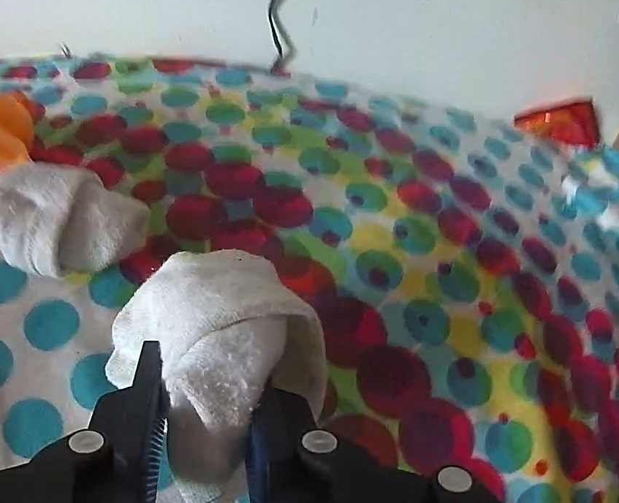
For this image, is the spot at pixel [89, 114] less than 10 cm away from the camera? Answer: Nope
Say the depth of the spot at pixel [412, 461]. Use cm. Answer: Around 16.4 cm
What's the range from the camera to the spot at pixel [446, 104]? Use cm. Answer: Around 34.6 cm
